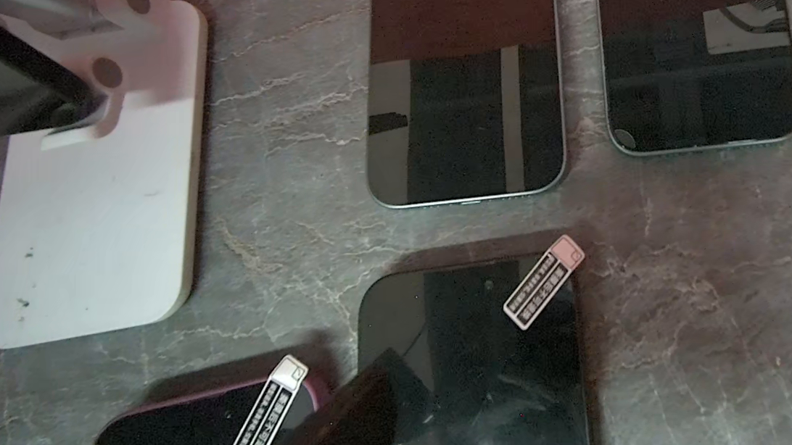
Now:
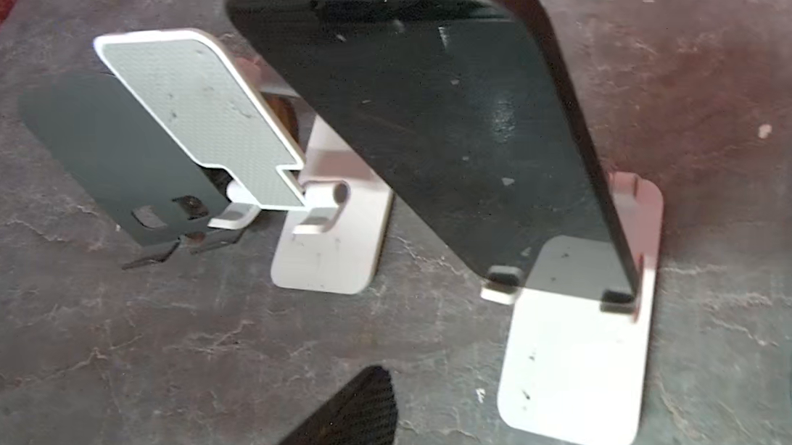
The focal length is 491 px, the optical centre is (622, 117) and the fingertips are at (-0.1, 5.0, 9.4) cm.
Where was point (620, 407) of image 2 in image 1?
[160, 264]
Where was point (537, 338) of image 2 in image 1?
[35, 228]
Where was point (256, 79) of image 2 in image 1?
out of view
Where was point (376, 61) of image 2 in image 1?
out of view
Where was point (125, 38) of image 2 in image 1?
out of view
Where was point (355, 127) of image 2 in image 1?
out of view
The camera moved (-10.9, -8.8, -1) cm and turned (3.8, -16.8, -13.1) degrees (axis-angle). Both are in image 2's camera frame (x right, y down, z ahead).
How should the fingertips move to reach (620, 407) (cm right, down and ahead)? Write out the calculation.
In image 1: (160, 264)
Lens distortion: small
Corrected for the turn = (160, 264) rotated by (-3.8, 16.8, 13.1) degrees = (354, 192)
Shift in x = 354 - 620 = -266 px
Pixels from centre = 354 - 622 = -268 px
Depth = (focal length * move right - pixels from centre * move ahead) / shift = (491 * (-10.9) - (-268) * (-1)) / (-266) = (-5351.9 - 268) / (-266) = -5619.9 / (-266) = 21.1 cm
Right of the camera ≈ -0.1 cm
Down from the camera ≈ 11.7 cm
Offset = (right, down, depth) - fingertips = (-0.1, 11.7, 21.1) - (-0.1, 5.0, 9.4) = (0.0, 6.7, 11.7) cm
Between the fingers? no
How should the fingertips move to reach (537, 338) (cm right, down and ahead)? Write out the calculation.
In image 1: (35, 228)
Lens distortion: small
Corrected for the turn = (35, 228) rotated by (-3.8, 16.8, 13.1) degrees = (287, 141)
Shift in x = 287 - 537 = -250 px
Pixels from centre = 287 - 622 = -335 px
Depth = (focal length * move right - pixels from centre * move ahead) / shift = (491 * (-10.9) - (-335) * (-1)) / (-250) = (-5351.9 - 335) / (-250) = -5686.9 / (-250) = 22.7 cm
Right of the camera ≈ -3.9 cm
Down from the camera ≈ 9.6 cm
Offset = (right, down, depth) - fingertips = (-3.9, 9.6, 22.7) - (-0.1, 5.0, 9.4) = (-3.8, 4.6, 13.3) cm
Between the fingers? no
